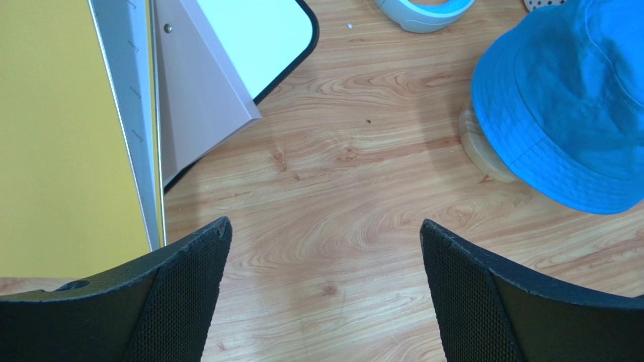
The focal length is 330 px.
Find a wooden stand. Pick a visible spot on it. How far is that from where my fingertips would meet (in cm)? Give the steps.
Where the fingertips would meet: at (325, 225), depth ≈ 14.9 cm
Wooden stand: at (477, 147), depth ≈ 43.8 cm
Forward = object depth - fingertip depth = 43.8 - 14.9 = 28.9 cm
Right of the fingertips ≈ 20.4 cm
Down from the fingertips ≈ -6.8 cm
Straight-line distance = sqrt(forward^2 + right^2 + down^2) = sqrt(28.9^2 + 20.4^2 + (-6.8)^2) = 36.0 cm
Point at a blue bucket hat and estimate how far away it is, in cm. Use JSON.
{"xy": [557, 81], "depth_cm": 30.0}
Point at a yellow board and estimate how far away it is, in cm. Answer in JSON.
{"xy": [72, 228], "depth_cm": 28.2}
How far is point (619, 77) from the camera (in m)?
0.263
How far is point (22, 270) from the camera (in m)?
0.309
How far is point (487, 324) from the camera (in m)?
0.087
